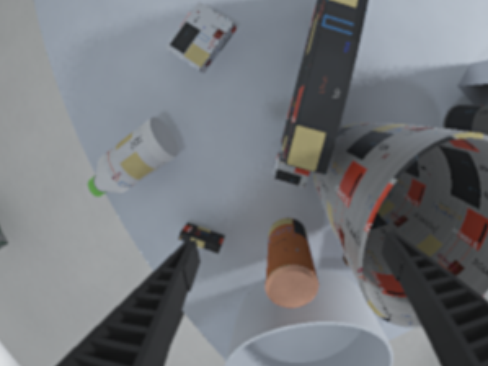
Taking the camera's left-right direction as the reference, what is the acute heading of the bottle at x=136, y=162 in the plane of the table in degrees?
31°
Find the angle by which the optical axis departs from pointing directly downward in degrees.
16°
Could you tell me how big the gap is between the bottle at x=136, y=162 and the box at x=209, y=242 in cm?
9 cm
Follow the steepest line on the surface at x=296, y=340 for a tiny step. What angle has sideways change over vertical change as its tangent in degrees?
90°
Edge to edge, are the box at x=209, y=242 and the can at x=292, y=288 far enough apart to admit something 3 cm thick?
yes
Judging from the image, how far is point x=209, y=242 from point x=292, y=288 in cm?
14 cm
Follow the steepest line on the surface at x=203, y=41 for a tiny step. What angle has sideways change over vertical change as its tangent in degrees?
90°
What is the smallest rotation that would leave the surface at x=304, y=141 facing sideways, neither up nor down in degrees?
90°
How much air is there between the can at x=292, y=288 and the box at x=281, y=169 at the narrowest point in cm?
6 cm
